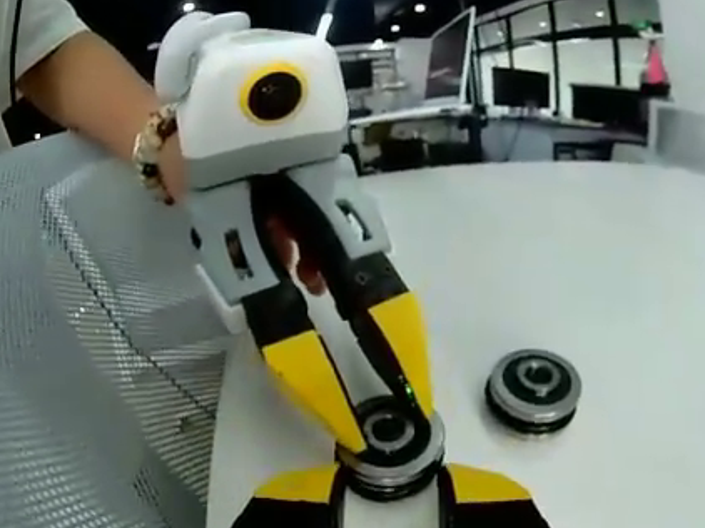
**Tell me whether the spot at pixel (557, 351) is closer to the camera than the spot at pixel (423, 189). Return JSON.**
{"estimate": true}

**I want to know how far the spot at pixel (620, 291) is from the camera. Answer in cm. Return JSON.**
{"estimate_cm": 20.5}

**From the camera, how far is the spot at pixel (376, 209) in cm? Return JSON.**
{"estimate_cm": 15.8}

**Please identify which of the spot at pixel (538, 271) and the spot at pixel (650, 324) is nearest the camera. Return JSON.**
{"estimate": "spot at pixel (650, 324)"}

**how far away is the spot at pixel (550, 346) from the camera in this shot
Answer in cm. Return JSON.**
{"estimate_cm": 17.1}

